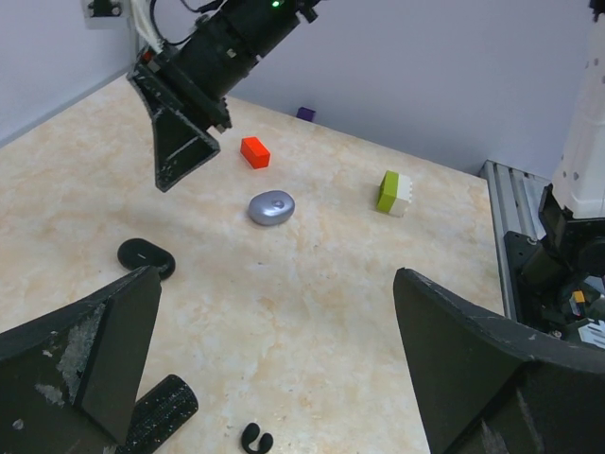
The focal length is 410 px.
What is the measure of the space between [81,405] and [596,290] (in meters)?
0.657

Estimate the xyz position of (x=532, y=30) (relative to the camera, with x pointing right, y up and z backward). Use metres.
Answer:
(0.359, 0.307, -0.661)

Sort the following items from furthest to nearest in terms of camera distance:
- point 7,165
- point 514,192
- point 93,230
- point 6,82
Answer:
point 514,192
point 6,82
point 7,165
point 93,230

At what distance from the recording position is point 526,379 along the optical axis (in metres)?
0.072

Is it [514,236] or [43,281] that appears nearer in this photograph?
[43,281]

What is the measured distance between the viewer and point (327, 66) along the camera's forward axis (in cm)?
77.1

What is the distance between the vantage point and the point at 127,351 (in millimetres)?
115

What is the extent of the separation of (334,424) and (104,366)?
12.50 inches

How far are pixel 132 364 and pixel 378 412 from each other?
12.83 inches

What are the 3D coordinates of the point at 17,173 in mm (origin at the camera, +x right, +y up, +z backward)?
(-374, 70, -507)

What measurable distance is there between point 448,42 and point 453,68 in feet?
0.151

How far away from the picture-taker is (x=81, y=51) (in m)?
0.678

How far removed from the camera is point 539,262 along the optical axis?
53.1 centimetres

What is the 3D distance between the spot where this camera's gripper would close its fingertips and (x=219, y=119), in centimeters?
25.7

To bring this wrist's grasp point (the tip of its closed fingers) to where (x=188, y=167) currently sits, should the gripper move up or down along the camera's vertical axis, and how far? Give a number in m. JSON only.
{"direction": "up", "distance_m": 0.077}

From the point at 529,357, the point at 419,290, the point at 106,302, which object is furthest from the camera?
the point at 419,290

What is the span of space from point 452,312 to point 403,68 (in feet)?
2.371

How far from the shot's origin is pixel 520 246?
616 millimetres

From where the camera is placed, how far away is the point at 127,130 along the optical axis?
0.631 meters

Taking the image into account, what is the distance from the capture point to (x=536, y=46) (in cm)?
67.5

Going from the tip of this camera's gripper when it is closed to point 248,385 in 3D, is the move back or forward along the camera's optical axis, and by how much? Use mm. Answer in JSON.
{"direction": "forward", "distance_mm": 230}

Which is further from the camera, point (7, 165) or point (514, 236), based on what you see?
point (514, 236)

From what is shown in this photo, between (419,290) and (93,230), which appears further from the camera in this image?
(93,230)

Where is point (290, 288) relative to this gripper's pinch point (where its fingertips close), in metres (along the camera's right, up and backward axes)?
(-0.004, -0.052, -0.325)

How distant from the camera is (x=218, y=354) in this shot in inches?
15.52

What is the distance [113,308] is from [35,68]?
2.172 feet

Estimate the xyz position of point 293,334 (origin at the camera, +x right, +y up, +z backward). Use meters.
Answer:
(-0.010, -0.113, -0.431)
